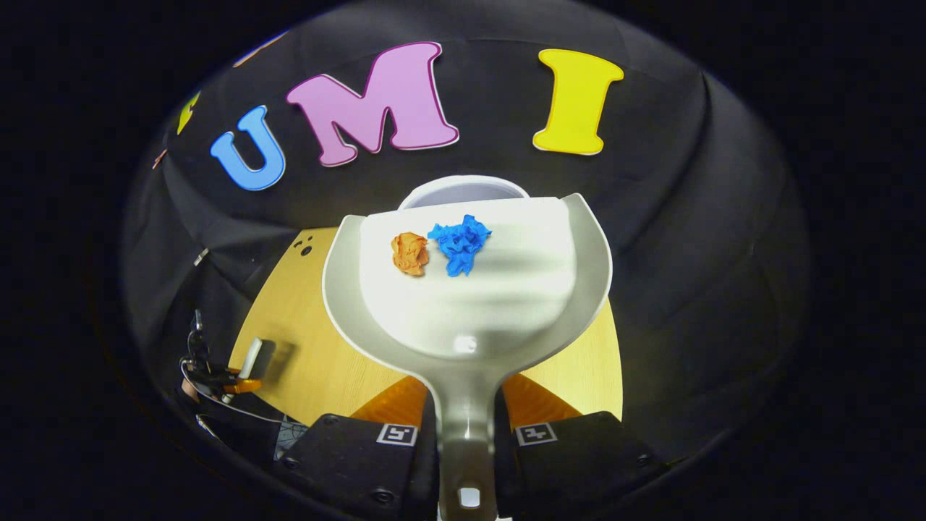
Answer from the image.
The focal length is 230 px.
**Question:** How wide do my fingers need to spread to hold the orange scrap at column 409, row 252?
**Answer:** 0.027 meters

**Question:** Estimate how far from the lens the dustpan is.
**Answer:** 0.154 meters

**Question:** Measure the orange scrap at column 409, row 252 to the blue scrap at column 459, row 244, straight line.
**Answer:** 0.037 meters

